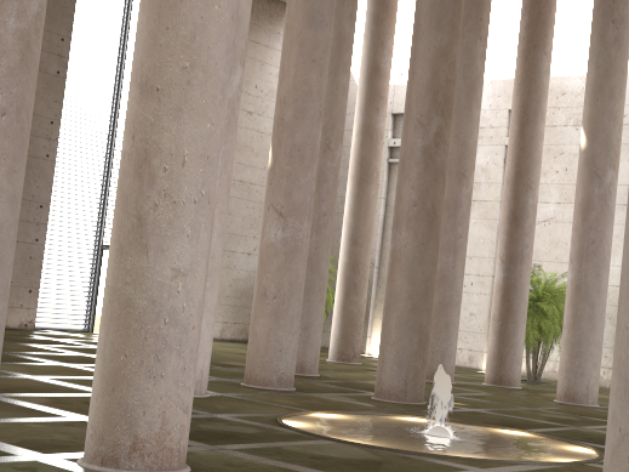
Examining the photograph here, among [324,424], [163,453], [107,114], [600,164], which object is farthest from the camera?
[107,114]

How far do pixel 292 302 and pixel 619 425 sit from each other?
927 centimetres

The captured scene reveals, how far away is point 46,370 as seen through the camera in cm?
1640

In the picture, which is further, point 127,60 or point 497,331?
point 127,60

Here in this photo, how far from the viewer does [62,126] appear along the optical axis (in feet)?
91.8

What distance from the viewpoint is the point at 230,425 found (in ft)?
39.2

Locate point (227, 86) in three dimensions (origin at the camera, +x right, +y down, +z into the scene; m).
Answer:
(-0.71, -1.21, 8.83)

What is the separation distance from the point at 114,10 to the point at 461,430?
1888cm

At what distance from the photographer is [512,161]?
2374 centimetres

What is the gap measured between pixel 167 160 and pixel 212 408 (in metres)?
5.70

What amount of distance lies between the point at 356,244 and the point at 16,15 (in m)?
15.4

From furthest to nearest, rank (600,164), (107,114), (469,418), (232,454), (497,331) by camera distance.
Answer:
(107,114)
(497,331)
(600,164)
(469,418)
(232,454)

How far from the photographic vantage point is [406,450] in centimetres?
1104

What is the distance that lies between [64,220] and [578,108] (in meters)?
13.8

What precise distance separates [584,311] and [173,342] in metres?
13.4

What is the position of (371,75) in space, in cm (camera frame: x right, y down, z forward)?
(143, -401, 2690)

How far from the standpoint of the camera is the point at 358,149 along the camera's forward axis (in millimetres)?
26845

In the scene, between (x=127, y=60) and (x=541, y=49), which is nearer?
(x=541, y=49)

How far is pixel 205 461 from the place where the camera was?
30.4 feet

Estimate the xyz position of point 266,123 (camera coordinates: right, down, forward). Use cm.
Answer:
(-146, -344, 3304)

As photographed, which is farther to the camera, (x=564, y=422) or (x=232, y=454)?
(x=564, y=422)

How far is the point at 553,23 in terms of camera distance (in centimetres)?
2392

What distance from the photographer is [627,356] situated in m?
8.39
